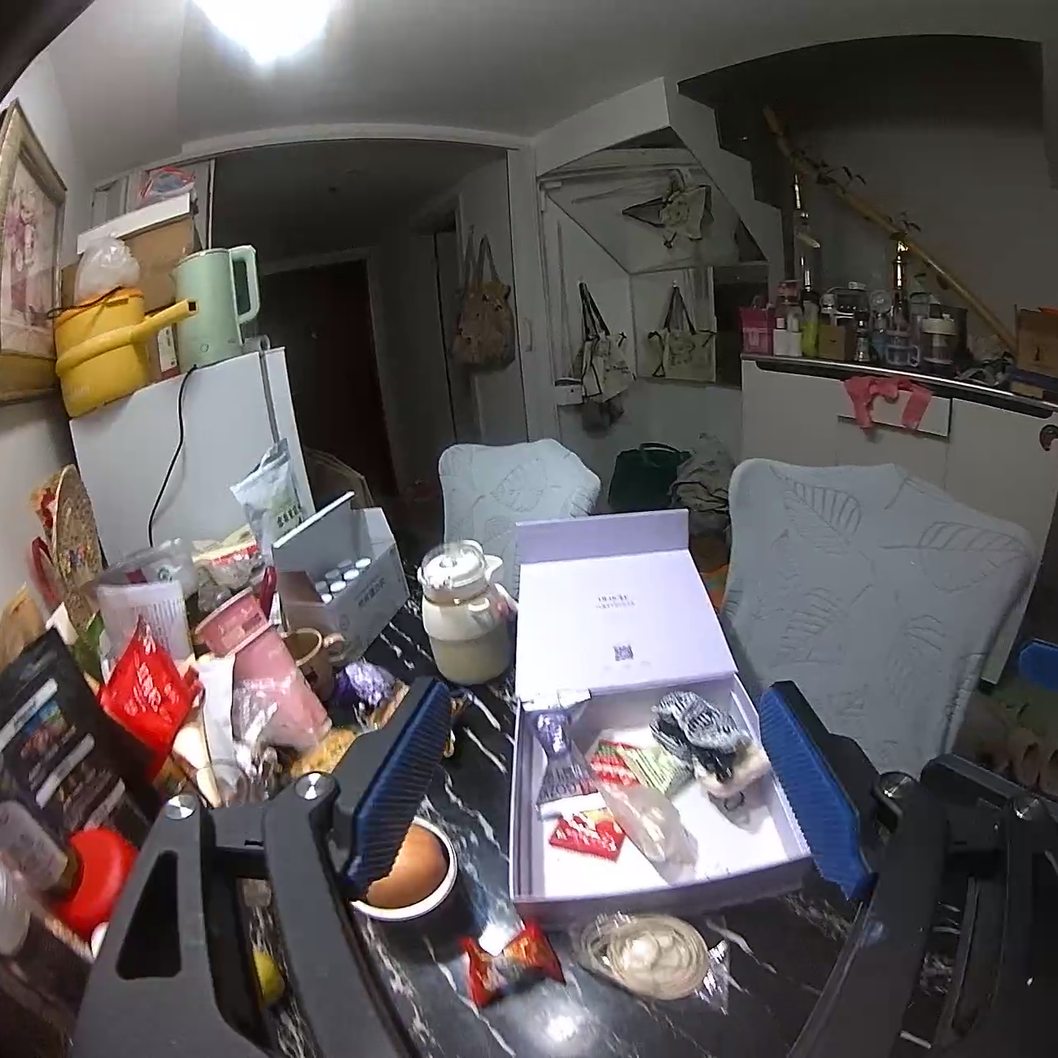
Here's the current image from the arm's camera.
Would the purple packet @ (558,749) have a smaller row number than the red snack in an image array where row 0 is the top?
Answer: Yes
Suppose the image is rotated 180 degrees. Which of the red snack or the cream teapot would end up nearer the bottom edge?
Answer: The cream teapot
